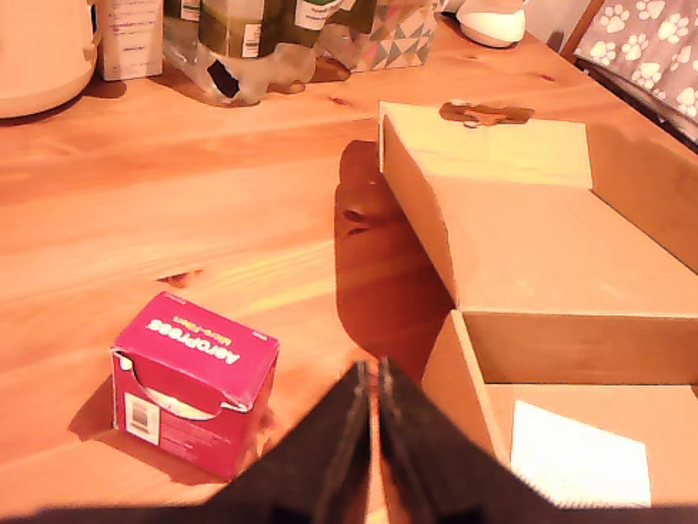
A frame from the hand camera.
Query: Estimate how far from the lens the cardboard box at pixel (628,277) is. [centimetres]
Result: Maybe 45.3 centimetres.
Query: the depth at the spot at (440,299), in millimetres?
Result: I'd say 442 millimetres.
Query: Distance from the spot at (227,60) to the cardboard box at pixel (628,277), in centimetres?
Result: ~35.6 centimetres
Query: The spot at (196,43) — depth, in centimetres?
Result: Roughly 55.3 centimetres.
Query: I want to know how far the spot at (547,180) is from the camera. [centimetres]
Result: The spot at (547,180) sits about 55.6 centimetres away.
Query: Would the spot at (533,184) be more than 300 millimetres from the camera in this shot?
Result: yep
